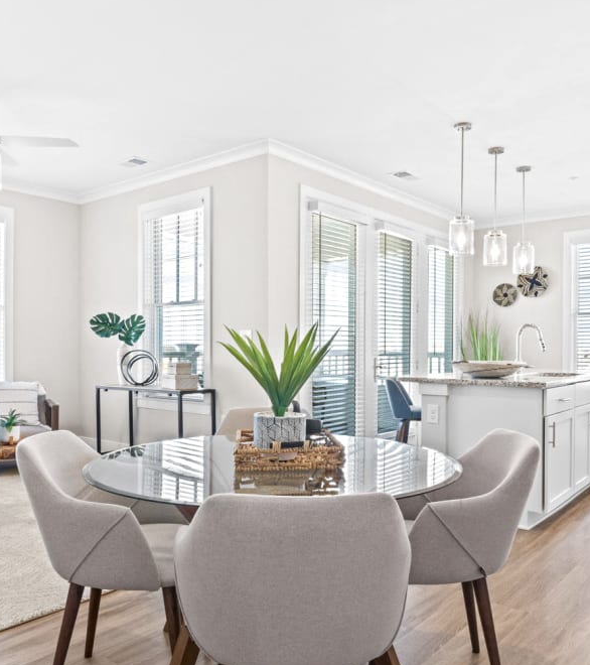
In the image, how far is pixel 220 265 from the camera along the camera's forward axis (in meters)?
5.14

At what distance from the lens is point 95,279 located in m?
6.34

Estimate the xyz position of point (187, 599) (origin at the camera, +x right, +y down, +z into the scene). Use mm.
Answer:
(-243, 604, 1395)

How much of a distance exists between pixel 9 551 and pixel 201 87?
112 inches

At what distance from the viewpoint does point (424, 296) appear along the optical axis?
22.5 ft

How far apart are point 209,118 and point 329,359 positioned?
7.37ft

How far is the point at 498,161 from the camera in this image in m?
5.31

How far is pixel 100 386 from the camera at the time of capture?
18.3 feet

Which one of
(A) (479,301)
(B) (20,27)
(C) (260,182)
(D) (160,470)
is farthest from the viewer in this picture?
(A) (479,301)

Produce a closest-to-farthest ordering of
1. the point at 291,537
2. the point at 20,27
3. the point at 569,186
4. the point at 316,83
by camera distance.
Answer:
the point at 291,537 → the point at 20,27 → the point at 316,83 → the point at 569,186

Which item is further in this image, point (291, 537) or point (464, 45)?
point (464, 45)

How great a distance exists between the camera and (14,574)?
2.95m

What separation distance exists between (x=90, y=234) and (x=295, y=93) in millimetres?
3295

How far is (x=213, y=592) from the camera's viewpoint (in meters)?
1.33

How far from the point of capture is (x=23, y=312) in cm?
606

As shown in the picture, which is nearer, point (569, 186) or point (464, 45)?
point (464, 45)

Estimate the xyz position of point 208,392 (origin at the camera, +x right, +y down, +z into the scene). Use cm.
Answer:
(-71, 49, 512)

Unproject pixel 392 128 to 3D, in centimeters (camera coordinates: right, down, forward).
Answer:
(69, -144, 451)

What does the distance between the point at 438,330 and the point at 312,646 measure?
6069mm

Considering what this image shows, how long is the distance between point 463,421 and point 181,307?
8.85 feet

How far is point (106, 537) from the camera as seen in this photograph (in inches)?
67.8

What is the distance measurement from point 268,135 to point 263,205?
50cm
